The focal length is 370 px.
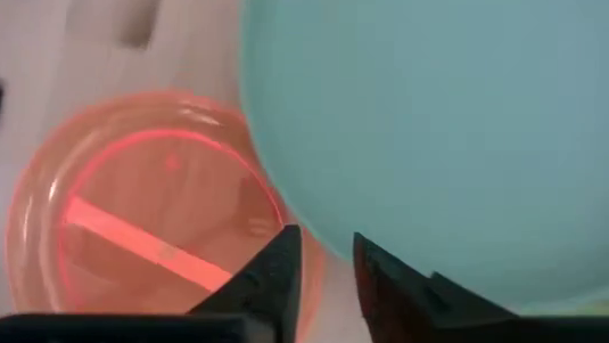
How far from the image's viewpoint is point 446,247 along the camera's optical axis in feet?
0.56

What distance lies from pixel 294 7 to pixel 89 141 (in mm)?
123

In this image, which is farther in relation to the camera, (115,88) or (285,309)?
(115,88)

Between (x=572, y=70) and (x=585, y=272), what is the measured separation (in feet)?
0.29

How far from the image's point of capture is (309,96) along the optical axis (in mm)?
174

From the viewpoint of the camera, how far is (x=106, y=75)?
18.2 cm

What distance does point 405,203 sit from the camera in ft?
0.56

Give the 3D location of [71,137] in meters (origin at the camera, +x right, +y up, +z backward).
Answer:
(-0.121, 0.018, -0.184)

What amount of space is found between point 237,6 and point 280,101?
51 mm

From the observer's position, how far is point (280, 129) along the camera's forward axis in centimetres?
17.2

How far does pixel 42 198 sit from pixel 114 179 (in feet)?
0.14

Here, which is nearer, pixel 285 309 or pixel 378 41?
pixel 285 309

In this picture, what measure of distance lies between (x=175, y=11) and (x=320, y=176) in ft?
0.35

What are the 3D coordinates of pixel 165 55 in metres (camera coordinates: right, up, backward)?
(-0.069, 0.057, -0.179)

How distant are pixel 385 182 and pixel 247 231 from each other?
6.9 centimetres

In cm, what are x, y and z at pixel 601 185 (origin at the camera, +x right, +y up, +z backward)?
(13.0, -0.6, -16.6)

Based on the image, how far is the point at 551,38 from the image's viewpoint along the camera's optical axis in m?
0.17

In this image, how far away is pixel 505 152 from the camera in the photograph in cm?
16.8

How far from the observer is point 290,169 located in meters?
0.17

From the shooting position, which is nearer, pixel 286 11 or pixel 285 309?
pixel 285 309

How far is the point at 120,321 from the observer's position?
0.114 feet
